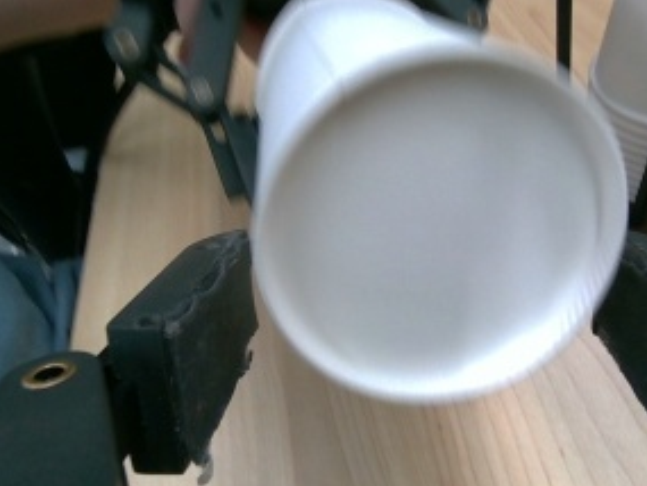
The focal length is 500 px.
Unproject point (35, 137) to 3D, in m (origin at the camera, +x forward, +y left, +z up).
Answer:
(0.377, 0.204, 0.076)

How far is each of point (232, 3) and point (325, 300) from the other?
0.305 ft

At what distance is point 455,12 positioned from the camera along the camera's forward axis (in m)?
0.145

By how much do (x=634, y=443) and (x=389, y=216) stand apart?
0.533 ft

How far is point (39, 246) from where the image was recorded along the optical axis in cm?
42.9

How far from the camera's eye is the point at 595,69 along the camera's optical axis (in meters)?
0.207

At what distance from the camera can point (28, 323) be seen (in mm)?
283

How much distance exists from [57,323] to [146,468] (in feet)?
0.848

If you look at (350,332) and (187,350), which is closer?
(187,350)

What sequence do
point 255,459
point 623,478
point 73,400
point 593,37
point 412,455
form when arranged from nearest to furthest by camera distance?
point 73,400 → point 623,478 → point 412,455 → point 255,459 → point 593,37

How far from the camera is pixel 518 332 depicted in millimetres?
89

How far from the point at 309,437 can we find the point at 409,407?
0.045 metres

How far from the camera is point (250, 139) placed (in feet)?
0.441

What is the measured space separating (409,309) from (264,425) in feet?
0.525

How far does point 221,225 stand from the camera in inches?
12.34

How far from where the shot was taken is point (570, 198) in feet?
0.258

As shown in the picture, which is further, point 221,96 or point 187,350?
point 221,96

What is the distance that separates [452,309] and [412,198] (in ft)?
0.075

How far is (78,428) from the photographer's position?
0.189 feet

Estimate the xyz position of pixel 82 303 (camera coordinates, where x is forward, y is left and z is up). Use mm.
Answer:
(308, 139, -35)

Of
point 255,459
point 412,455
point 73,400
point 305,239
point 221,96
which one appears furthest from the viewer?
point 255,459

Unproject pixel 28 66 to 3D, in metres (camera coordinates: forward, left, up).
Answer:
(0.348, 0.193, 0.117)
